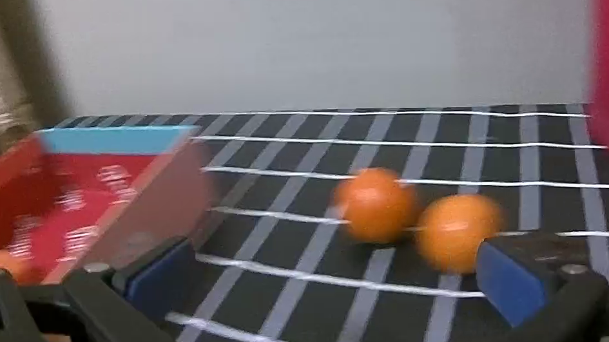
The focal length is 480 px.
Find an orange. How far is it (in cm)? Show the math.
Location: (453, 228)
Edges: (432, 266), (479, 195)
Span in pixels = √((479 − 432)² + (266 − 195)²) = 85 px
True span ≈ 4.1 cm
Depth = focal length × true span / span in pixels = 480 × 4.1 / 85 = 23.2 cm
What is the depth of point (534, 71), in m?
0.391
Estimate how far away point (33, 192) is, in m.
0.337
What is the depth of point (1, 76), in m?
0.536
